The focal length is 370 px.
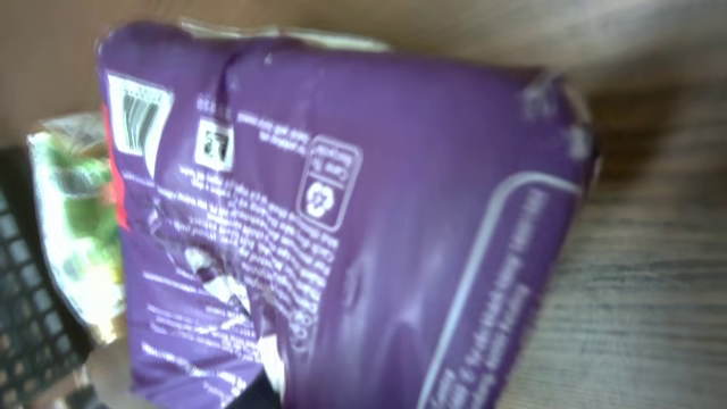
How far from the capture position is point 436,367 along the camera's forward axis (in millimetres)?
64

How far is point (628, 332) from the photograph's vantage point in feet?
0.345

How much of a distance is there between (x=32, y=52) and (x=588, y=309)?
0.487 meters

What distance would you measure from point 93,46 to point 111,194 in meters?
0.120

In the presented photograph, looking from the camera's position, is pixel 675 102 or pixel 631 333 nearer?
pixel 675 102

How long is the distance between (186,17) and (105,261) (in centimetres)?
16.7

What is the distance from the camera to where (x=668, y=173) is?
3.50 inches

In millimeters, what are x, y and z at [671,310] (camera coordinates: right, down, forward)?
(83, 29, 97)

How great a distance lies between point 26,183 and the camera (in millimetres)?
518

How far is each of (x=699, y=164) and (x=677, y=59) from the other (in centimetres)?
2.5

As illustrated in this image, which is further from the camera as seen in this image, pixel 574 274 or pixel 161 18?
pixel 161 18

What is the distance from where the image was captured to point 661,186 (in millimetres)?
91

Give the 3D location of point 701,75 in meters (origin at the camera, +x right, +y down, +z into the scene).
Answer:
(0.075, -0.028, 0.081)

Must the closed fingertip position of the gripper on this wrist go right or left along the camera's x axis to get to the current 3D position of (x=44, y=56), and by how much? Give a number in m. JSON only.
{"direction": "left", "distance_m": 0.288}

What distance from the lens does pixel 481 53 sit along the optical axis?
0.107m

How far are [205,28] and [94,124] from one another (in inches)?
3.98

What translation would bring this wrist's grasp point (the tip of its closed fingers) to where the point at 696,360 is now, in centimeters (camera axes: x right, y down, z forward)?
(9.0, 0.7, 0.3)

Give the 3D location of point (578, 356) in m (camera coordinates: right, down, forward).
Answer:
(0.070, 0.049, 0.116)

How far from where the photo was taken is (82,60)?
0.285 metres

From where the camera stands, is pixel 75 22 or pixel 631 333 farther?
pixel 75 22

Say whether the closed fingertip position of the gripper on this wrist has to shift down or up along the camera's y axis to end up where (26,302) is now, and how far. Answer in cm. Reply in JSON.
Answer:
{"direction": "down", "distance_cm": 10.1}

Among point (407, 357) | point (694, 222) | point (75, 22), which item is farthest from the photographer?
point (75, 22)

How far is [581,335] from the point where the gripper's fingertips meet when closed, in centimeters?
7.2

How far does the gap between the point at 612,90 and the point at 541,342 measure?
8.1cm

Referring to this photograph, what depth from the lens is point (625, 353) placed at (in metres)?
0.108

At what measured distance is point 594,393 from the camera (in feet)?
0.383

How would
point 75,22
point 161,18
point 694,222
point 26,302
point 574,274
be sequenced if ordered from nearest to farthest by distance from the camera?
point 694,222
point 574,274
point 161,18
point 75,22
point 26,302
